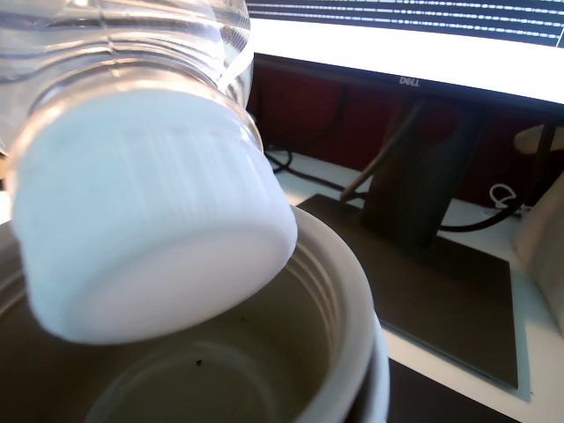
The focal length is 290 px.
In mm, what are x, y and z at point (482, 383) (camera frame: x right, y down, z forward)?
(125, 104, 181)

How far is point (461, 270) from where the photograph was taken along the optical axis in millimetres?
287

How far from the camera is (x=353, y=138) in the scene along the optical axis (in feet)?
1.76

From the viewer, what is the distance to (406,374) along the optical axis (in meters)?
0.18

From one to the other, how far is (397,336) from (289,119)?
1.569 feet

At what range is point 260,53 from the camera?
0.856 ft

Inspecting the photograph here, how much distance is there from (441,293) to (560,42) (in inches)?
7.47

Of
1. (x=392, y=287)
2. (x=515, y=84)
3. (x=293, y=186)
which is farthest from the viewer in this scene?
(x=293, y=186)

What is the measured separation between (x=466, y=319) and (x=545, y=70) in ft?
0.58

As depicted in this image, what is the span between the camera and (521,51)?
0.15m

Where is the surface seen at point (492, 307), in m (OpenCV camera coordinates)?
(0.175, 0.074, 0.244)

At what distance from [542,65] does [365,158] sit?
38.6 cm

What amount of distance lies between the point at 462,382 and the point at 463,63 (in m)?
0.20

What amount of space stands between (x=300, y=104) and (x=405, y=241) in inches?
14.38

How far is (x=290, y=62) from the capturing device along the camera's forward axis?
0.798 ft

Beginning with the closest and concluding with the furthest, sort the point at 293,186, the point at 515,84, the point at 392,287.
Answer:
the point at 515,84 < the point at 392,287 < the point at 293,186

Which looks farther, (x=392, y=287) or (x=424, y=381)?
(x=392, y=287)

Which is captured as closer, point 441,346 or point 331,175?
point 441,346

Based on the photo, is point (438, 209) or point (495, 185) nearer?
point (438, 209)

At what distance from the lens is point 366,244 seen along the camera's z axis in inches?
12.05

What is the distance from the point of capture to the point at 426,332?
8.28 inches

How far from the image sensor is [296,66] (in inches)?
9.48

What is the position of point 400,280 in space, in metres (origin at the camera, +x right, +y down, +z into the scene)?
(0.103, 0.055, 0.260)
